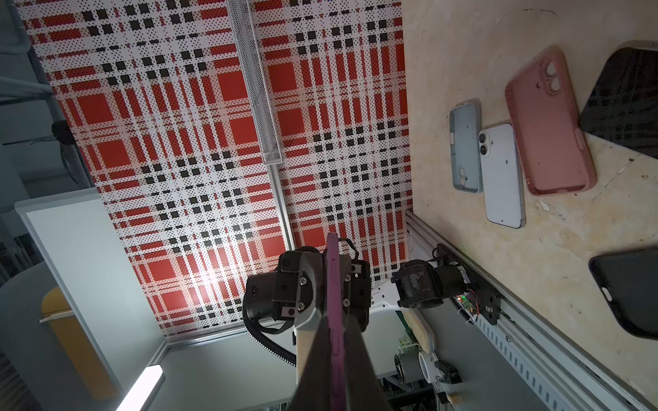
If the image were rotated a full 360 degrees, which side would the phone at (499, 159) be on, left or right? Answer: right
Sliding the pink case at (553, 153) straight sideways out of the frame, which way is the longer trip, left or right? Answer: left
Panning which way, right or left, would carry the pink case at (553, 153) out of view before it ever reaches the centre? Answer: left
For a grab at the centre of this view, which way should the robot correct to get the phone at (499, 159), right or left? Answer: right
